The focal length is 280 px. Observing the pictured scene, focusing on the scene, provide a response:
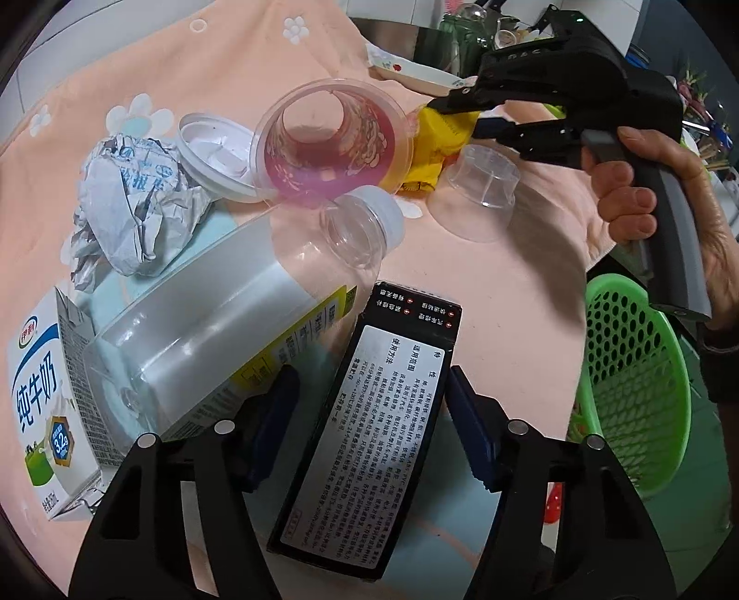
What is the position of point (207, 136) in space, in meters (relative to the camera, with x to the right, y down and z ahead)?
(-0.120, -0.118, 0.158)

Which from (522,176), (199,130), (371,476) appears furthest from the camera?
(522,176)

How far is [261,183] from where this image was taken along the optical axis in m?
0.147

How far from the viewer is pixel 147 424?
9.5 centimetres

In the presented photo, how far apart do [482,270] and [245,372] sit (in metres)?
0.145

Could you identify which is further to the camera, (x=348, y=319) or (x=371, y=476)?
(x=348, y=319)

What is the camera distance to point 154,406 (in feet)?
0.332

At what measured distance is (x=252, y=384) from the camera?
102 millimetres

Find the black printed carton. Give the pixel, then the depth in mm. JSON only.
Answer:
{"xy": [369, 429], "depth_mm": 97}

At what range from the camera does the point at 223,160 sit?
157mm

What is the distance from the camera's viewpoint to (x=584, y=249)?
20.9cm

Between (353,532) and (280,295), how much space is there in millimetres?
116

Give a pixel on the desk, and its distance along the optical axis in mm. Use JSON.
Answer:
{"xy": [484, 286], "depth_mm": 163}

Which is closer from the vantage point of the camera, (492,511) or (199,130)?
(492,511)

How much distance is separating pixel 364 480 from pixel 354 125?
0.739 ft

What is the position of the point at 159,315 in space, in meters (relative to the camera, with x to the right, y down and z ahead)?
(-0.098, 0.008, 0.105)

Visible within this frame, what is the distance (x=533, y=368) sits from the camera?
13.8 cm

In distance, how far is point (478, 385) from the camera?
13.1 cm

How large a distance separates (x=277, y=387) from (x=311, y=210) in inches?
4.72
